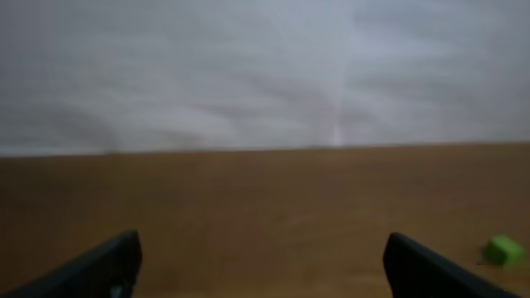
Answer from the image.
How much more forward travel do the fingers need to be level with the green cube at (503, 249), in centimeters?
20.5

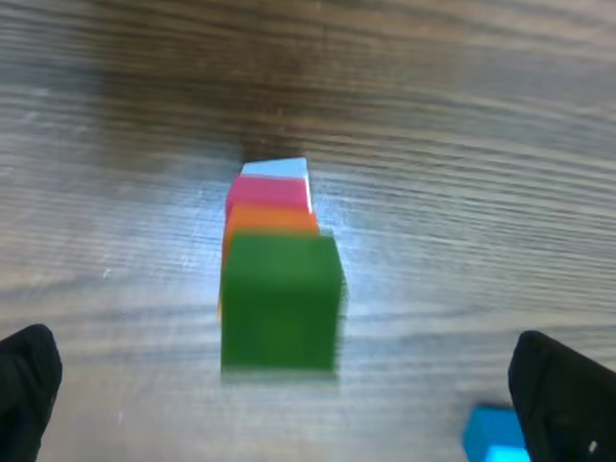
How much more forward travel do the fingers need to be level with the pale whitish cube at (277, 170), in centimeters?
9.1

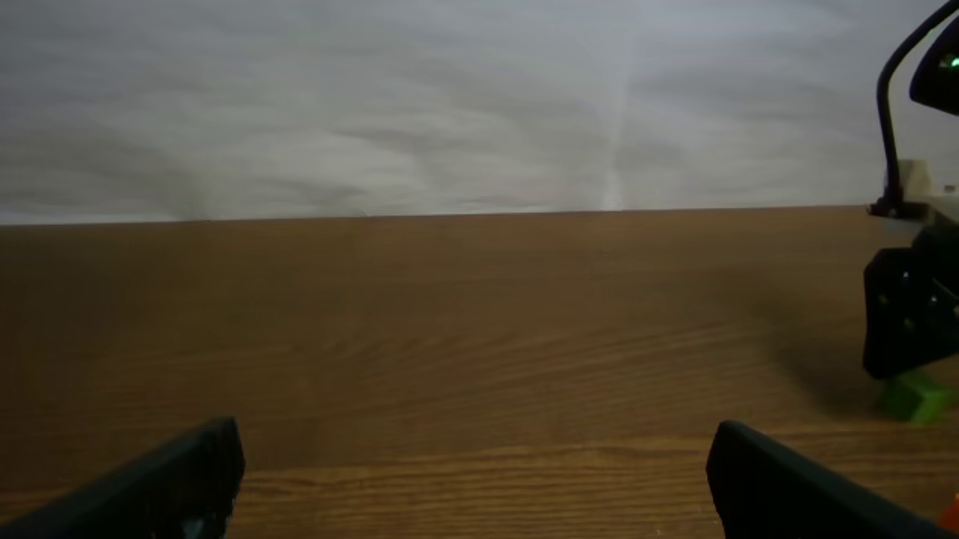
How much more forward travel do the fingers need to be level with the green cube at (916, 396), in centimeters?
20.9

